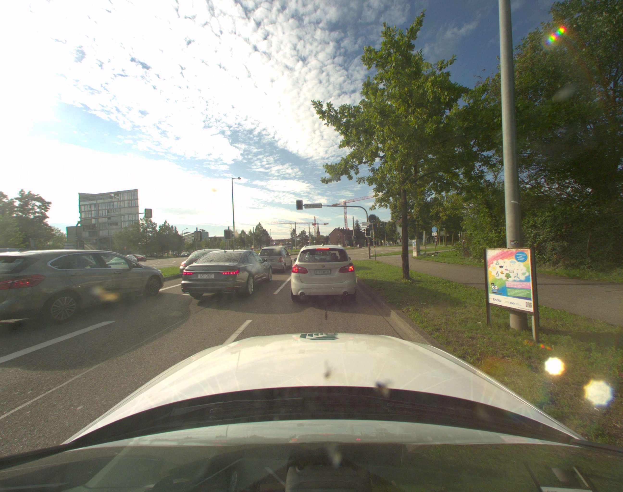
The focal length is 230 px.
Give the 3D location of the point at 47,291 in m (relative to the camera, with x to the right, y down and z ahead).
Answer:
(-5.38, 0.93, 4.68)

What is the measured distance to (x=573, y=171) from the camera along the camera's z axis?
694 cm

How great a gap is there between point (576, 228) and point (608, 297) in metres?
4.09

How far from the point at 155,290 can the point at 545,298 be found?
10.7 m

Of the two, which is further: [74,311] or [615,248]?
[615,248]

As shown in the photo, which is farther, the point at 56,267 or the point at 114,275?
the point at 114,275

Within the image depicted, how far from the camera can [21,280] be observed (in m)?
4.41

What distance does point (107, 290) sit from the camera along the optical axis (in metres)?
5.95

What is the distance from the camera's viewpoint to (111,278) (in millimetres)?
6132

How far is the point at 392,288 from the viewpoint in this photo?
6938 millimetres

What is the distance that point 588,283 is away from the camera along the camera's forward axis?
609cm

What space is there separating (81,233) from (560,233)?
36.6 m

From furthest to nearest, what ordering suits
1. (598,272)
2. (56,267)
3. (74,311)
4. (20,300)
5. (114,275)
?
(598,272) > (114,275) > (74,311) > (56,267) > (20,300)

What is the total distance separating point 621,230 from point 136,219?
3440 inches

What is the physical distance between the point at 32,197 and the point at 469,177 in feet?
256

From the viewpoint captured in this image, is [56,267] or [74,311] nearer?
[56,267]

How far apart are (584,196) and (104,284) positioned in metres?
14.0

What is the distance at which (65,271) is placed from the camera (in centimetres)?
509

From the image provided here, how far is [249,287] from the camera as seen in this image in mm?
7232

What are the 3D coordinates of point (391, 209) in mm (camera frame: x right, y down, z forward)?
(10837, -4933, 33427)

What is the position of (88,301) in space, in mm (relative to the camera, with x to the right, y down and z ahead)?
(-5421, 1338, 5564)

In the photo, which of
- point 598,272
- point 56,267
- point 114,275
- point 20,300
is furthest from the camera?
point 598,272

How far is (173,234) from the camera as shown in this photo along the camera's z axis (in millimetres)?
78628
